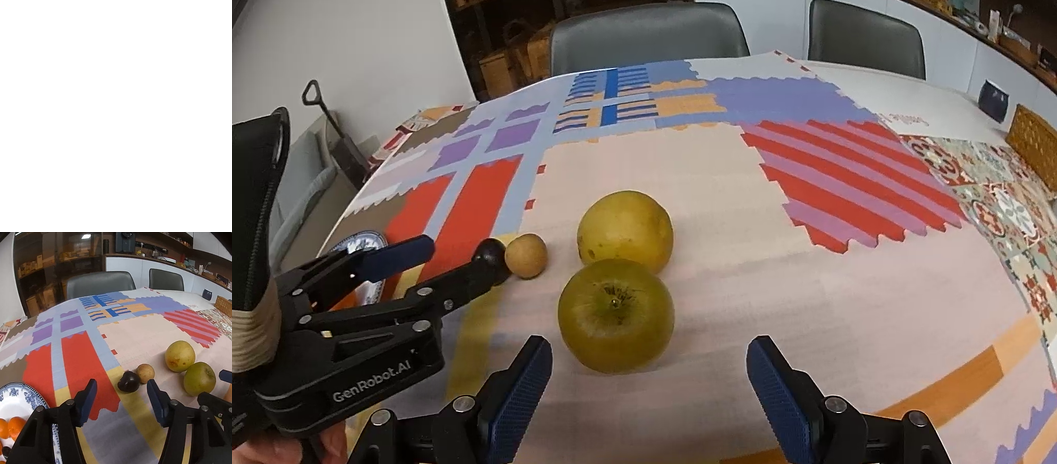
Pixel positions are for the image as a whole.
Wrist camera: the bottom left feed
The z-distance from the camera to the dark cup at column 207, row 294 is 0.584 metres.
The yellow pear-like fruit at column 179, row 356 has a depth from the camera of 0.131 metres.
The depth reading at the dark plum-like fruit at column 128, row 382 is 0.126 metres.
